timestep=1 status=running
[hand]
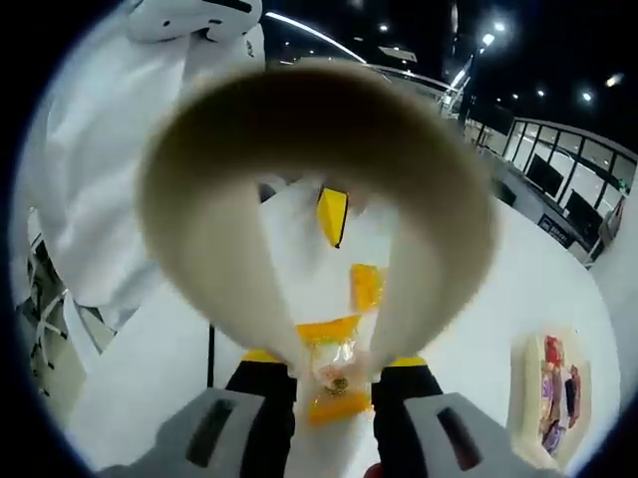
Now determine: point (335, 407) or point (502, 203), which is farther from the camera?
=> point (502, 203)
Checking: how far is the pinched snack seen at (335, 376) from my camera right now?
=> 116 millimetres
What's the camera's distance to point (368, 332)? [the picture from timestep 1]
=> 149 millimetres
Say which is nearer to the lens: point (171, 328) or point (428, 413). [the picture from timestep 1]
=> point (428, 413)
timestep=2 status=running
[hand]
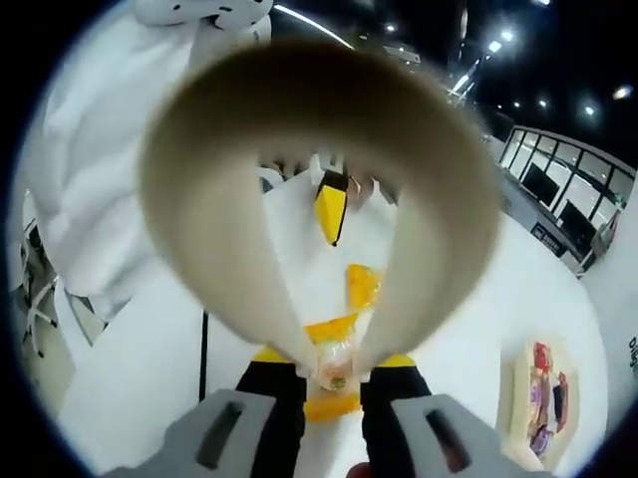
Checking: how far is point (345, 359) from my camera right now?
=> 120 millimetres
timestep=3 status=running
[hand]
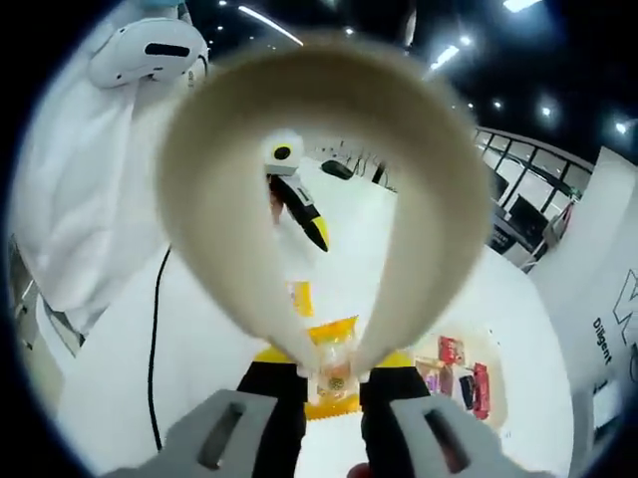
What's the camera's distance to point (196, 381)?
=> 135 millimetres
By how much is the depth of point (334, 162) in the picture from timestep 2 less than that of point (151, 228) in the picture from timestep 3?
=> 39 millimetres
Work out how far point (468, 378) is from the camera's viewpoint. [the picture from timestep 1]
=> 123 millimetres
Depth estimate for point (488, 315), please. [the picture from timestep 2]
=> 190 millimetres
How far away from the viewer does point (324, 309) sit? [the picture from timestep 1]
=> 162 millimetres
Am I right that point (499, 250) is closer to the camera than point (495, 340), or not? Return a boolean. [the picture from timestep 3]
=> false
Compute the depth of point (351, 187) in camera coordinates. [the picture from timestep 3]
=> 573 millimetres
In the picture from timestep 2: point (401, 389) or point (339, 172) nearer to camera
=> point (401, 389)
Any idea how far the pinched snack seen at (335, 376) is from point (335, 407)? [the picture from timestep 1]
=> 22 millimetres
